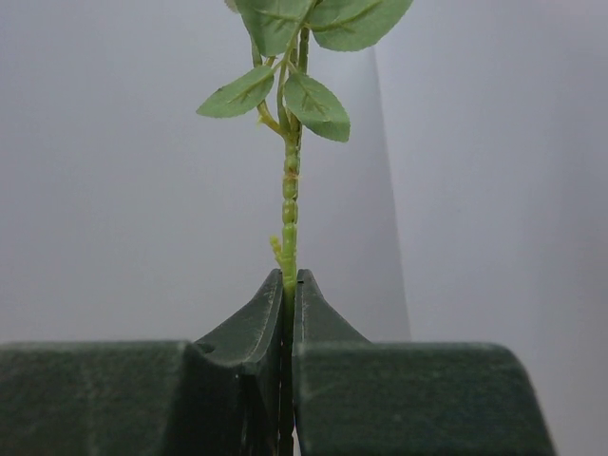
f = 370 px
In this photo, does the spot at [552, 196] lie less than 10 in from the point the shot was taken from? (yes/no)
Answer: No
Estimate how far from the lens the spot at [141, 36] is. In inches, please. Tell me briefly.
Answer: Around 18.5 in.
What's the z-distance of the spot at [462, 63] from the camera, in inches? Tell me briefly.
Answer: Maybe 17.7 in.
